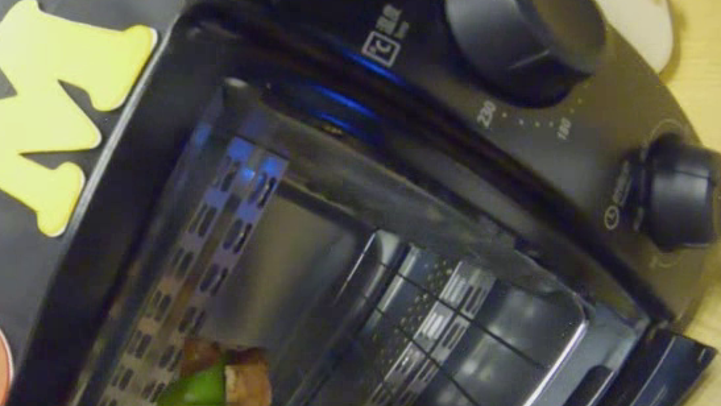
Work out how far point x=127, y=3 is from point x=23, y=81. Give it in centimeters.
They're about 20.2 centimeters apart.

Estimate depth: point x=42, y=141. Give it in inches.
That's 18.0 inches.

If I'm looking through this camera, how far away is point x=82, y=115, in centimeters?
I'd estimate 47.3 centimeters.

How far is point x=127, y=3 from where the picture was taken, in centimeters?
Around 48.2 centimeters.

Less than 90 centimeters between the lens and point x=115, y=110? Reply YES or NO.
YES.

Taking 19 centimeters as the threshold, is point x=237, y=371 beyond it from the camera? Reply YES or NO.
NO.

